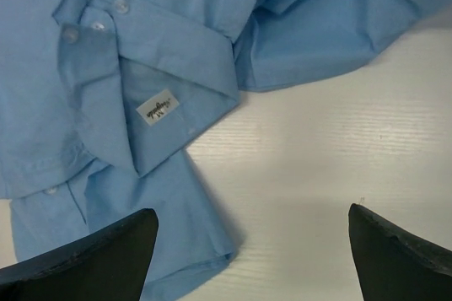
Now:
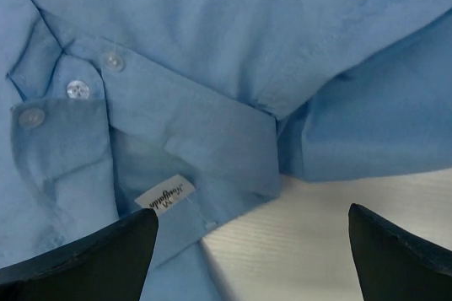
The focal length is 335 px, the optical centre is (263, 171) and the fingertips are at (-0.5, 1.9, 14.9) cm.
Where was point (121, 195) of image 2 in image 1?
[126, 103]
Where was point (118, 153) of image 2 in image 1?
[124, 75]
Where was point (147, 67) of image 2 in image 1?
[144, 7]
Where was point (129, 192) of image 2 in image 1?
[132, 102]
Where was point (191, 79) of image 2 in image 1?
[173, 12]
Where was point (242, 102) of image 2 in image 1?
[207, 27]
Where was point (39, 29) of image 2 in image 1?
out of view
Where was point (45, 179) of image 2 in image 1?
[76, 83]
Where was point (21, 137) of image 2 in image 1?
[62, 54]
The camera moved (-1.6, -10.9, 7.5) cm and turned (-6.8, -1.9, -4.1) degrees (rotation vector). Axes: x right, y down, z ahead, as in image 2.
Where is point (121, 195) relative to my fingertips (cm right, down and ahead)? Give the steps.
Same point in image 1: (126, 103)
Lens distortion: small
Corrected for the turn = (126, 103) rotated by (6.8, 1.9, 4.1) degrees = (141, 52)
Parallax in y = 52 − 195 = -143 px
Pixels from centre = 52 − 171 = -119 px
Depth = (focal length × move down − pixels from centre × move ahead) / parallax = (335 × (-10.9) − (-119) × 7.5) / (-143) = (-3651.5 − (-892.5)) / (-143) = -2759 / (-143) = 19.3 cm
Right of the camera = (x − centre x) × depth / focal length = (121 − 263) × 19.3 / 335 = -8.2 cm
Down from the camera = (y − centre y) × depth / focal length = (195 − 171) × 19.3 / 335 = 1.4 cm
Offset = (right, down, depth) − fingertips = (-8.2, 1.4, 19.3) − (-0.5, 1.9, 14.9) = (-7.7, -0.5, 4.4) cm
Is that point where the fingertips would close? no
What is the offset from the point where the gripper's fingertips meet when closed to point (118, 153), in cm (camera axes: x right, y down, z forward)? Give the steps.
Same point in image 1: (124, 75)
Lens distortion: small
Corrected for the turn = (124, 75) rotated by (6.8, 1.9, 4.1) degrees = (140, 22)
Parallax in y = 22 − 153 = -131 px
Pixels from centre = 22 − 171 = -149 px
Depth = (focal length × move down − pixels from centre × move ahead) / parallax = (335 × (-10.9) − (-149) × 7.5) / (-131) = (-3651.5 − (-1117.5)) / (-131) = -2534 / (-131) = 19.3 cm
Right of the camera = (x − centre x) × depth / focal length = (118 − 263) × 19.3 / 335 = -8.4 cm
Down from the camera = (y − centre y) × depth / focal length = (153 − 171) × 19.3 / 335 = -1.0 cm
Offset = (right, down, depth) − fingertips = (-8.4, -1.0, 19.3) − (-0.5, 1.9, 14.9) = (-7.9, -2.9, 4.4) cm
Is that point where the fingertips would close? no
